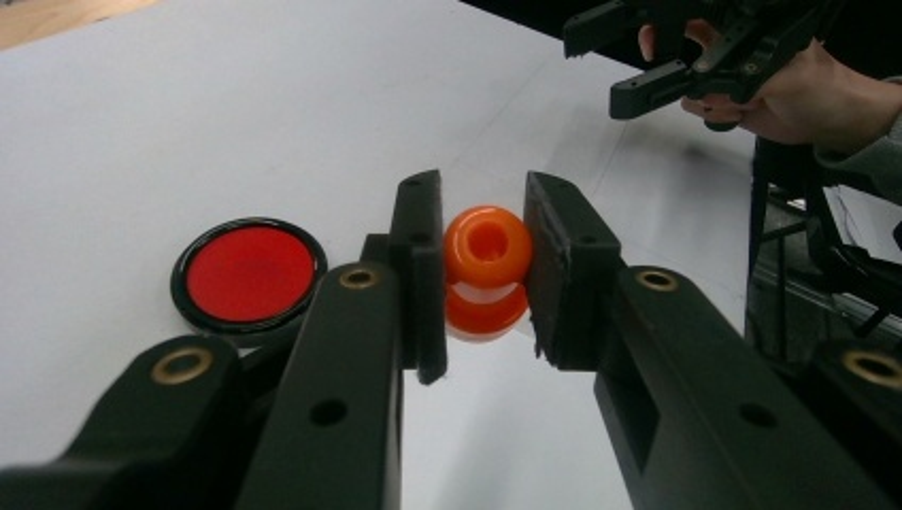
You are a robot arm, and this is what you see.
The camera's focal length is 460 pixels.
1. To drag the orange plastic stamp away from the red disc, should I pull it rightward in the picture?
yes
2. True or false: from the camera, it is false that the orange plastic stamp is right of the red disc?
false
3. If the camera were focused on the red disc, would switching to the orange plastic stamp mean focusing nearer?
yes
